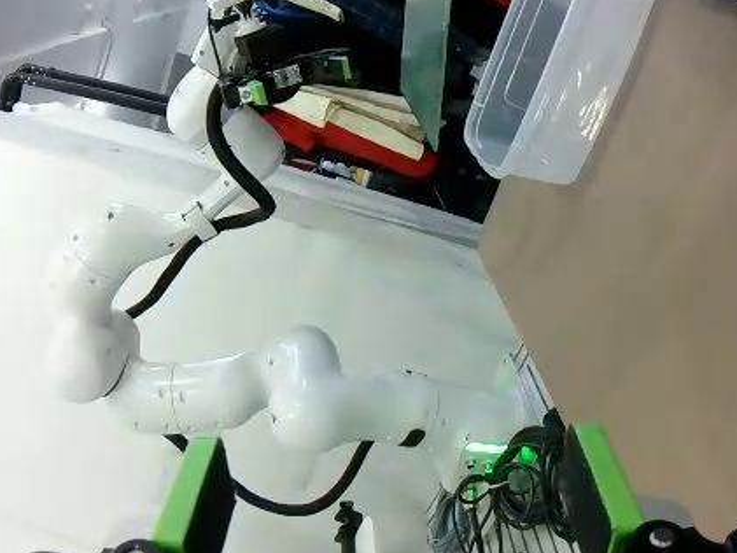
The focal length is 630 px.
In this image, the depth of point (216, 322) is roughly 2.1 metres.
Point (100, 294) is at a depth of 0.8 metres.
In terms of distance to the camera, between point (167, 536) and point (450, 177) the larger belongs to point (450, 177).
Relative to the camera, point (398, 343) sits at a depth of 2.2 metres.
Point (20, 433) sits 2.3 metres from the camera.
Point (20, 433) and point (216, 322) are 1.1 metres apart.
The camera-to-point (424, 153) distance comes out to 2.1 metres.
